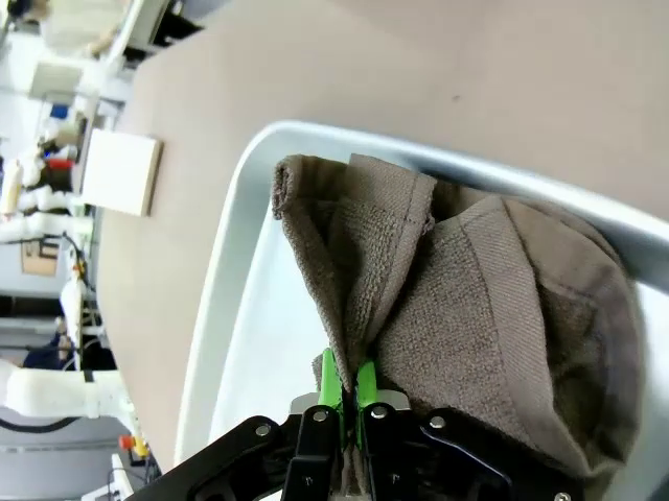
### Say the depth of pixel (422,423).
about 0.090 m

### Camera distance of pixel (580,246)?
about 0.093 m

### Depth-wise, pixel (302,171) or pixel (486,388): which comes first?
pixel (486,388)

